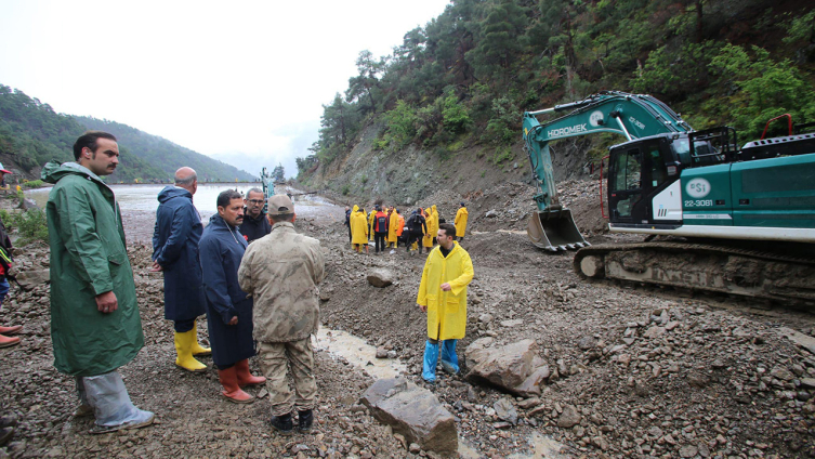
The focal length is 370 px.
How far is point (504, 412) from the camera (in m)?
3.852
